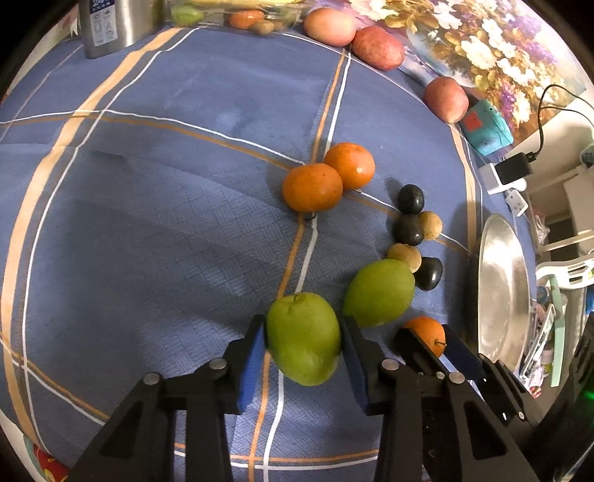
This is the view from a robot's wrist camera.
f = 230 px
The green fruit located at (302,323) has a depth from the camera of 4.0 inches.
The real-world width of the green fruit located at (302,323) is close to 1.4 inches.
